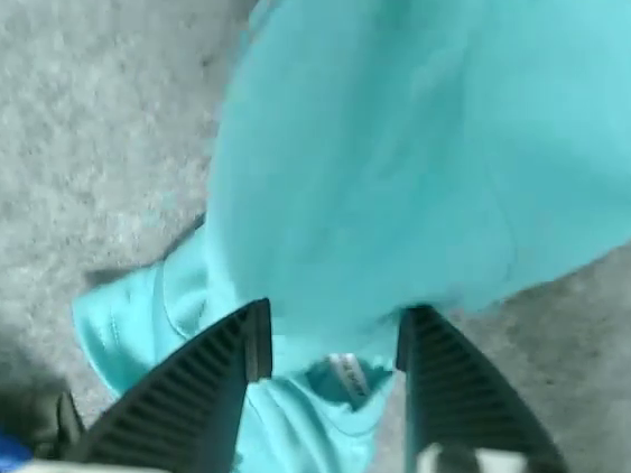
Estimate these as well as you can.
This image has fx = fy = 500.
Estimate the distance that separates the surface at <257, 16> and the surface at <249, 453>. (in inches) Approximately 7.5 inches.
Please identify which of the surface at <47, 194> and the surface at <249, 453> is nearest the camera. It's the surface at <47, 194>.
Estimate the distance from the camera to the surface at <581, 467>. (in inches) 9.4 inches or so.
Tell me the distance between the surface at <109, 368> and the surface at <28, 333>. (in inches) Roughly 1.9 inches.
